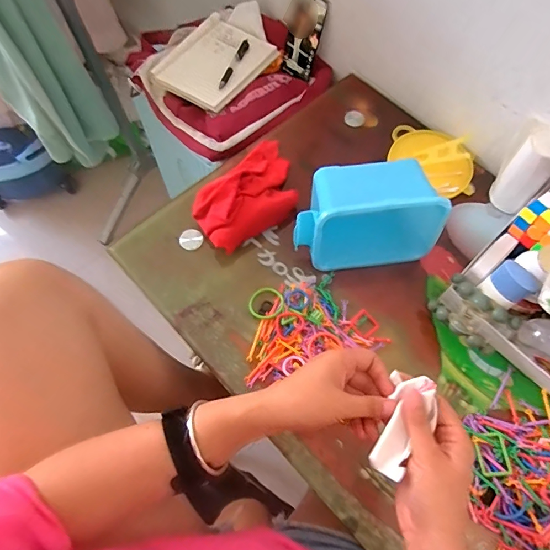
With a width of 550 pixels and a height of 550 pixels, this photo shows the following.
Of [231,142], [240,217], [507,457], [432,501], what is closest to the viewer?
[432,501]

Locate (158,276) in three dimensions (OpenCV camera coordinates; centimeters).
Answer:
(-16.6, 0.3, 59.9)

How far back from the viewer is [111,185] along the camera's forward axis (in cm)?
145.7

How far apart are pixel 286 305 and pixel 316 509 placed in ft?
0.926

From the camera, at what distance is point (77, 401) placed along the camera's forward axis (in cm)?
43.0

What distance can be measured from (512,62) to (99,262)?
4.116 feet

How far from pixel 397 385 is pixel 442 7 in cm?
54.5

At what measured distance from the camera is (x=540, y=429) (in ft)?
1.668

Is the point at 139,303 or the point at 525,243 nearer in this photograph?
the point at 525,243

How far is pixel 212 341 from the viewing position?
57.0cm

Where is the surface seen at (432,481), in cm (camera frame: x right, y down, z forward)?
(12.7, 16.7, 33.9)

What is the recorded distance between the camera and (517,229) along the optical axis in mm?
529

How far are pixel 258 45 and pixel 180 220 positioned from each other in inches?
15.65

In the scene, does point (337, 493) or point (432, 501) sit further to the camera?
point (337, 493)

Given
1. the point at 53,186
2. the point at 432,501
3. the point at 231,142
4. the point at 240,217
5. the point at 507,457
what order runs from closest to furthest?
1. the point at 432,501
2. the point at 507,457
3. the point at 240,217
4. the point at 231,142
5. the point at 53,186

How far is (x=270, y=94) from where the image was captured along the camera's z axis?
766mm

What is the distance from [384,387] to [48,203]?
144.2cm

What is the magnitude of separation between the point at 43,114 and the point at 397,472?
3.249ft

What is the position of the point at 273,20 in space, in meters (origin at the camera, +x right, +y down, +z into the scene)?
(-0.004, -0.491, 0.811)

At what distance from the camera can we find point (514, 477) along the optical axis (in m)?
0.475

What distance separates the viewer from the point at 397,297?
0.595 meters

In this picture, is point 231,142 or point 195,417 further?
point 231,142

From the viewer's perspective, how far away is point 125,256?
0.605 metres
